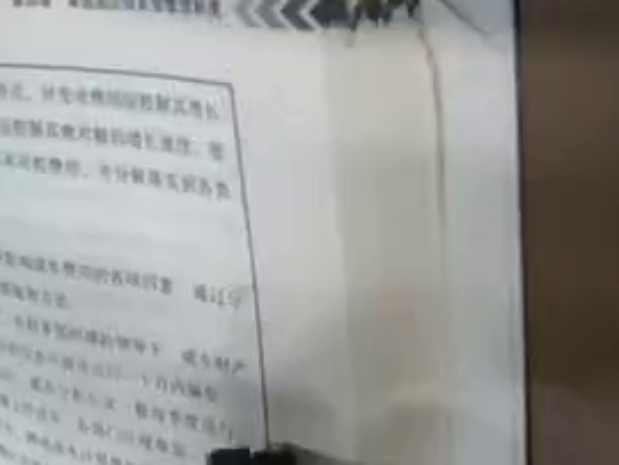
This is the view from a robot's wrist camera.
how far between the surface at 491,14 and the surface at 379,207 Answer: The surface at 379,207 lies at a distance from the surface at 491,14 of about 3 cm.
Estimate the camera's range to the surface at 491,14. Answer: In camera coordinates, the surface at 491,14 has a depth of 11 cm.
How far from the camera would you say the surface at 576,324 is? Answer: The surface at 576,324 has a depth from the camera of 12 cm.
Which of the surface at 379,207 and the surface at 459,1 is at the greater distance from the camera? Answer: Of the surface at 379,207 and the surface at 459,1, the one with the larger depth is the surface at 379,207.
The surface at 558,422 is how far from the camera? Answer: From the lens, the surface at 558,422 is about 12 cm away.
At what distance from the camera does the surface at 604,287 appear? Answer: The surface at 604,287 appears at a camera distance of 11 cm.
